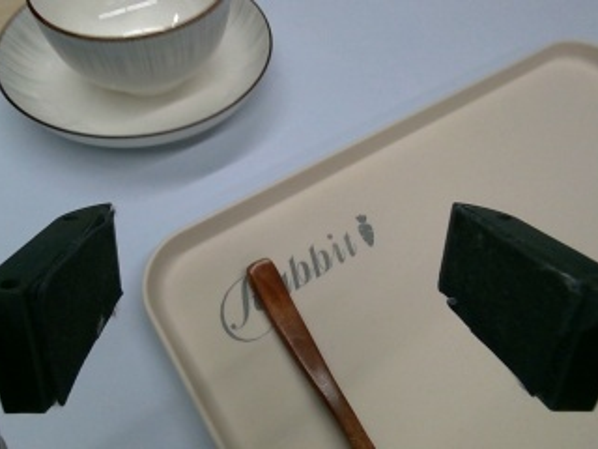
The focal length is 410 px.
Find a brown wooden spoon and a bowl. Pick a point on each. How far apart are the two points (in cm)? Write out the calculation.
Brown wooden spoon: at (264, 277), depth ~ 20.9 cm
Bowl: at (135, 43), depth ~ 20.4 cm
Difference in the image plane ~ 13.6 cm
Depth difference = 20.9 - 20.4 = 0.5 cm
Straight-line distance = sqrt(difference in the image plane**2 + depth difference**2) = sqrt(13.6**2 + 0.5**2) = 13.6 cm
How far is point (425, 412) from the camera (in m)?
0.18
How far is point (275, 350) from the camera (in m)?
0.20
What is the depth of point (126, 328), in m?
0.20
